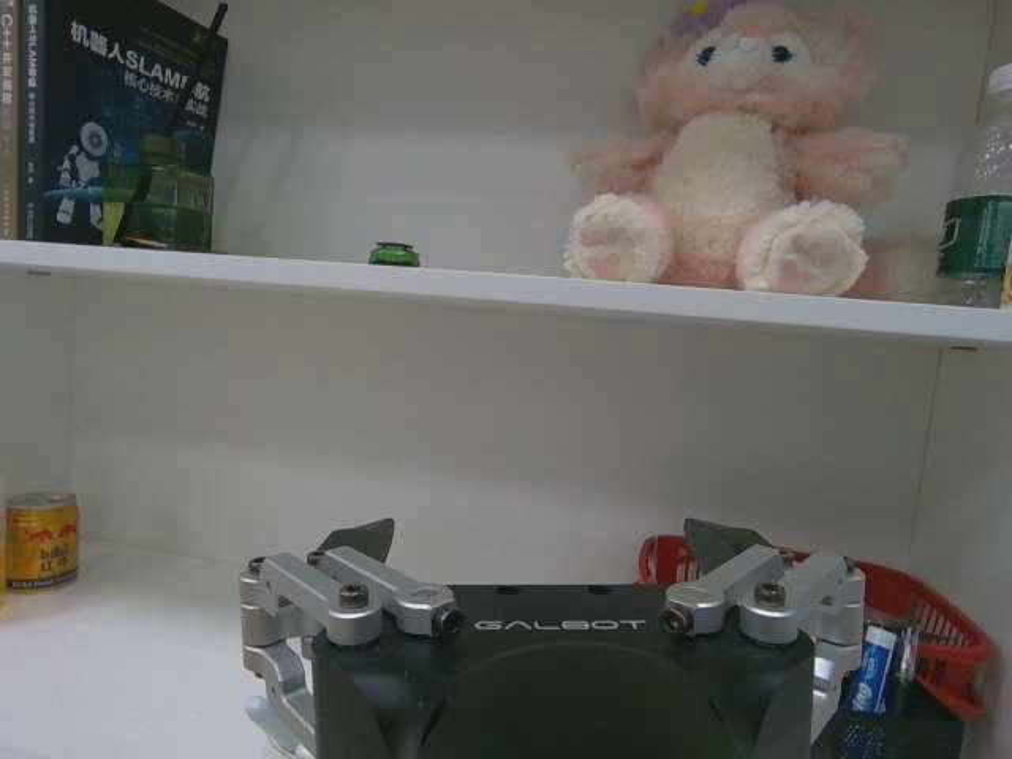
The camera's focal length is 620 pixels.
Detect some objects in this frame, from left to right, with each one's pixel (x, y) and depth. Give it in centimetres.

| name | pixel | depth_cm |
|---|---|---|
| yellow drink can | [41, 528] | 62.4 |
| dark blue book | [98, 78] | 57.1 |
| green glass bottle | [176, 212] | 57.1 |
| small green object | [385, 253] | 47.7 |
| pink plush toy | [745, 176] | 46.6 |
| blue tube | [868, 693] | 39.6 |
| red plastic basket | [952, 649] | 42.6 |
| clear plastic bottle | [976, 237] | 43.2 |
| small green object | [976, 239] | 43.2 |

